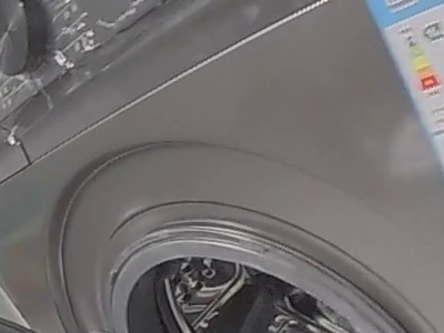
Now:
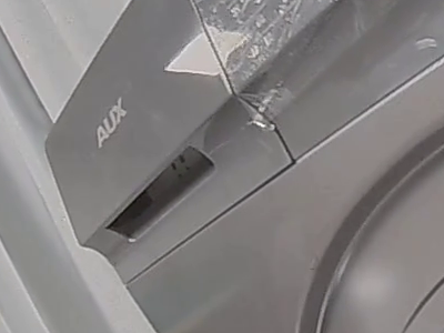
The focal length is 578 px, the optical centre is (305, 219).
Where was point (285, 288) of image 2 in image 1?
[37, 231]
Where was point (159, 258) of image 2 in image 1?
out of view
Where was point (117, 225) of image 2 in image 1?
out of view
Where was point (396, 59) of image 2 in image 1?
[68, 125]
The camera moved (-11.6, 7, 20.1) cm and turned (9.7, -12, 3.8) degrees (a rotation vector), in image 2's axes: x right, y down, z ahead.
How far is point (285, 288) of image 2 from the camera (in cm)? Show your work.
Same point in image 1: (37, 231)
Lens distortion: too large to triangulate
Depth ≈ 30.5 cm
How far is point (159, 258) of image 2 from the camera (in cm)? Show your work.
Same point in image 1: out of view, so can't triangulate
Depth ≈ 36.3 cm
